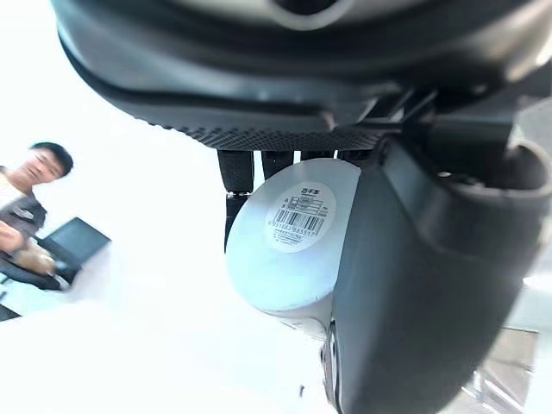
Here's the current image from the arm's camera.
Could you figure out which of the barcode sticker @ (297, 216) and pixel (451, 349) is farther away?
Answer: barcode sticker @ (297, 216)
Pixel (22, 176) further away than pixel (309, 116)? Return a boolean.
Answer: True
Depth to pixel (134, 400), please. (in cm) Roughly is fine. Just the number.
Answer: 46
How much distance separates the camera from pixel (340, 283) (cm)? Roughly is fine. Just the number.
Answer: 7
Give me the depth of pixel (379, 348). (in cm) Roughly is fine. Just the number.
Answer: 5
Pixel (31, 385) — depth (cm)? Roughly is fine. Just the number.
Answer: 32
